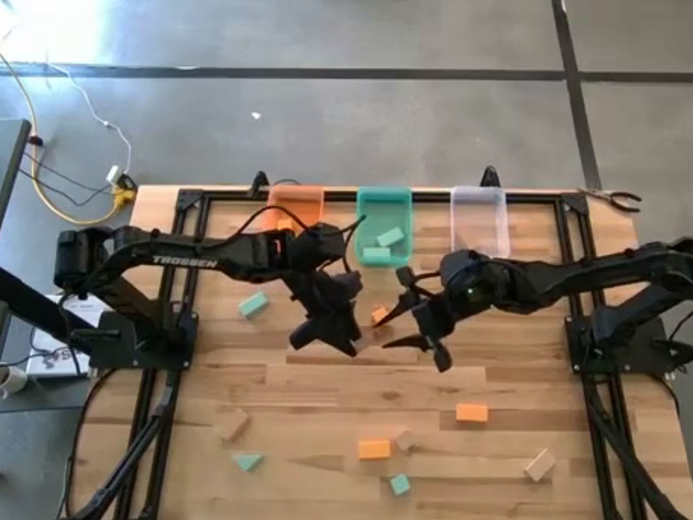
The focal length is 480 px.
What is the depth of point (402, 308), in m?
0.782
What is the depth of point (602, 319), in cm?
89.5
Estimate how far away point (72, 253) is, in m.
0.676
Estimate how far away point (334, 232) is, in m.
0.783
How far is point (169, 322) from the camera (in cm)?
92.3
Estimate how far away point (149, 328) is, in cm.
88.6
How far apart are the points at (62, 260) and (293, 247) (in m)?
0.323
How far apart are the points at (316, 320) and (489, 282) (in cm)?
27.3
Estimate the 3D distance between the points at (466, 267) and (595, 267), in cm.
18.7
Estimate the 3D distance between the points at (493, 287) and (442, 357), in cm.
13.8
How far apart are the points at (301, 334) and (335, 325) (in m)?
0.062
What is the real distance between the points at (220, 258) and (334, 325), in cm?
20.8
